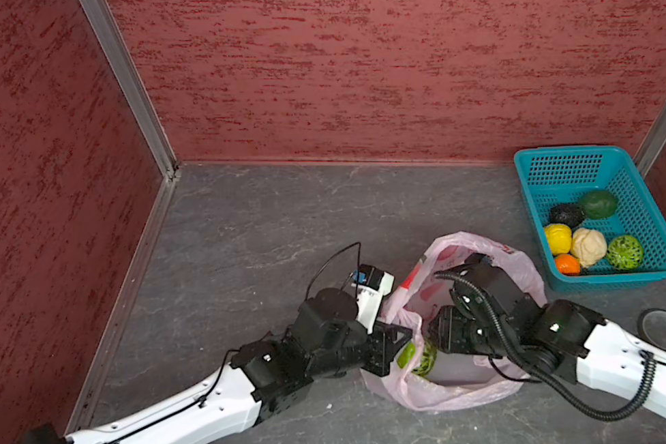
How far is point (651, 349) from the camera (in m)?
0.508
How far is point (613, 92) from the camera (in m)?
1.111
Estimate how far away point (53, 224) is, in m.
0.839
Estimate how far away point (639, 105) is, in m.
1.144
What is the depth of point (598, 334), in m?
0.538
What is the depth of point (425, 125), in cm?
117.8
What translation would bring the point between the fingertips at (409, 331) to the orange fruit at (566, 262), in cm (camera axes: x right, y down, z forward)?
32.7, -8.5, 22.0
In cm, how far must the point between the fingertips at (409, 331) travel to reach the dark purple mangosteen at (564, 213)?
50.8
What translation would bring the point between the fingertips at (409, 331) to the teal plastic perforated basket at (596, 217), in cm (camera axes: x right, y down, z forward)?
44.0, -17.6, 34.2
